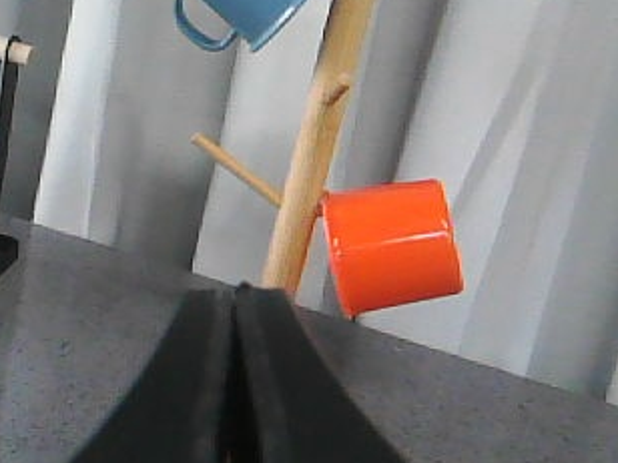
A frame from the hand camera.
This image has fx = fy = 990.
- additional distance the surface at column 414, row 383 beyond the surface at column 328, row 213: 13.4 cm
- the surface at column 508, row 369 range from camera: 75.1 cm
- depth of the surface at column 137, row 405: 8.6 cm
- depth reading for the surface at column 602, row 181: 69.6 cm
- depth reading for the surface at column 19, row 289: 68.4 cm
